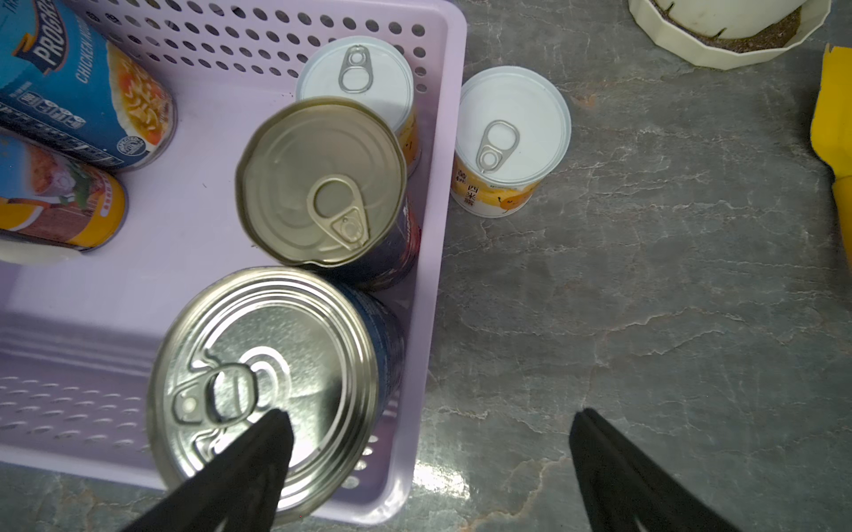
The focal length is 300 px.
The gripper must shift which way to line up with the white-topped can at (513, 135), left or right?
right
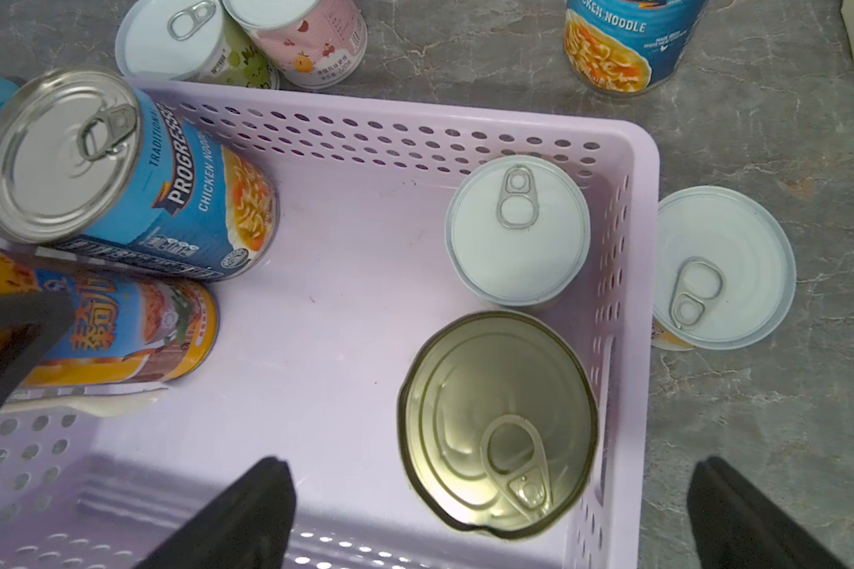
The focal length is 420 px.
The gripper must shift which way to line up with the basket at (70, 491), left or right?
left
